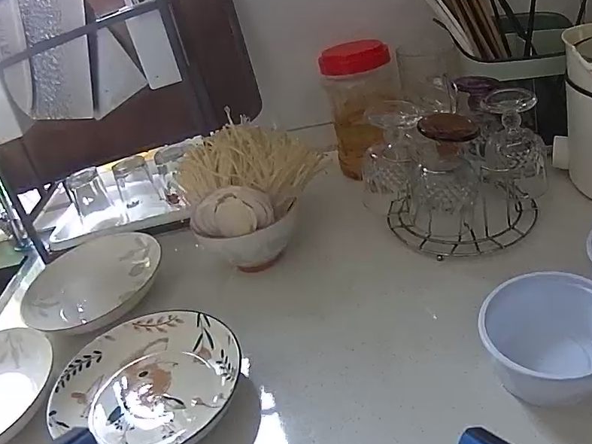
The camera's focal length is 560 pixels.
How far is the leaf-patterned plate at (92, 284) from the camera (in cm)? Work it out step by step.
Actual size ≈ 18.4 cm
Edges: (27, 327), (159, 243)
Apparent size = √((159 − 27)² + (327 − 243)²) = 156 px
Depth = focal length × actual size / apparent size = 560 × 18.4 / 156 = 66.1 cm
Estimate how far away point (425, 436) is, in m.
0.387
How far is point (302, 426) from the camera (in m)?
0.423
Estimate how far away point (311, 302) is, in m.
0.540
